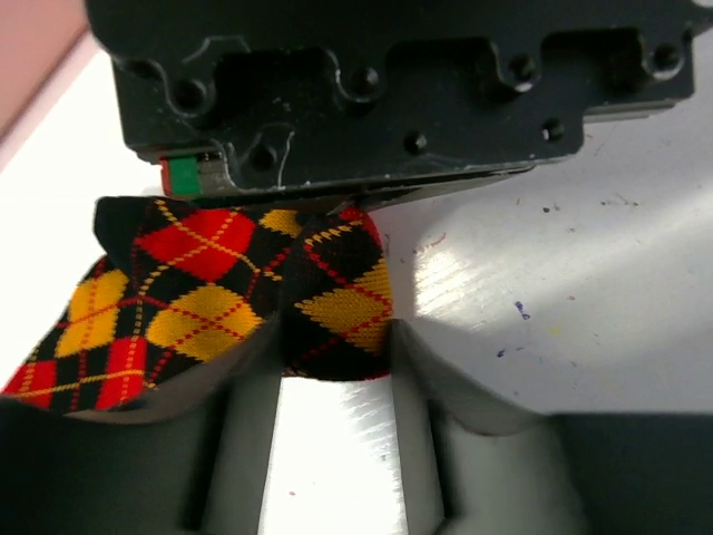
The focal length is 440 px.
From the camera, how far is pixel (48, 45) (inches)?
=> Around 9.3in.
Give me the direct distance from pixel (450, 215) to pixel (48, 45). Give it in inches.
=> My estimate is 9.5in.
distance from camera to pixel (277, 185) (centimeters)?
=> Somewhere near 5.8cm.
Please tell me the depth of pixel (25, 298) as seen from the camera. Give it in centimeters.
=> That's 26.0cm.
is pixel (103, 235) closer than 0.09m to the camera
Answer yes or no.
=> No.
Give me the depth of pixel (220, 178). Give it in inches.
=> 2.5in from the camera.
